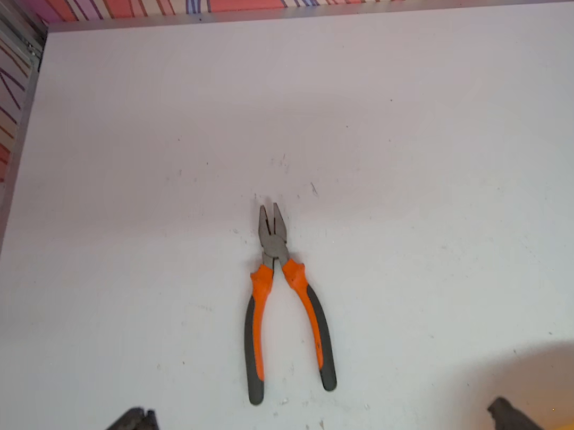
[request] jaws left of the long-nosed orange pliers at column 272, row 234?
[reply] No.
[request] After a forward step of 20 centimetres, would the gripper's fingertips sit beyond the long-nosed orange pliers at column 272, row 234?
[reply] No.
